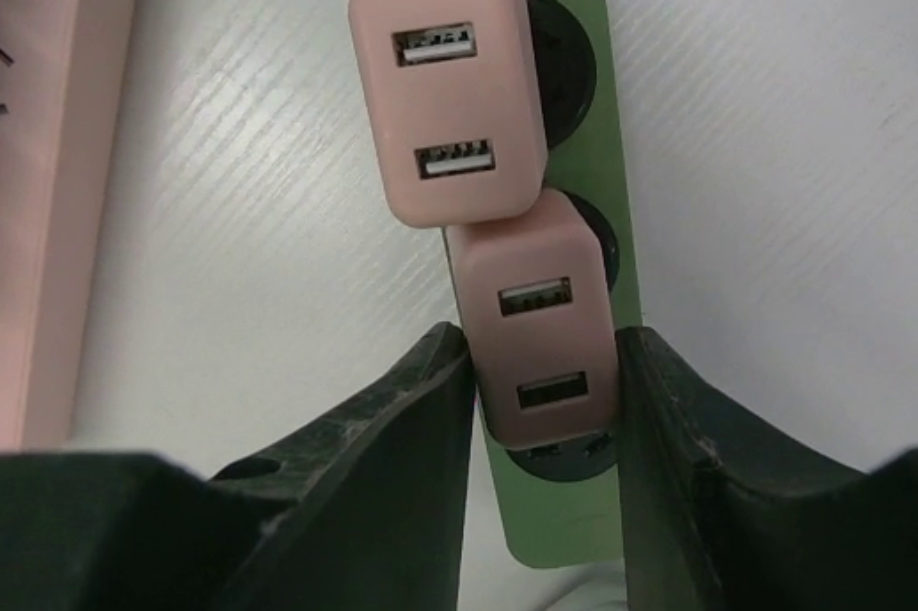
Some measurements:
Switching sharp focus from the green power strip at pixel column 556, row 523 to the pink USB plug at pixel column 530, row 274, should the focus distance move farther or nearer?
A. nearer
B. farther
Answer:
A
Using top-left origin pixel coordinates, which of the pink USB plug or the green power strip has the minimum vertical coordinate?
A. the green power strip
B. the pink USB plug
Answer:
B
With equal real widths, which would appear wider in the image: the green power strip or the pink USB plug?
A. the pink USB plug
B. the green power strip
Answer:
A
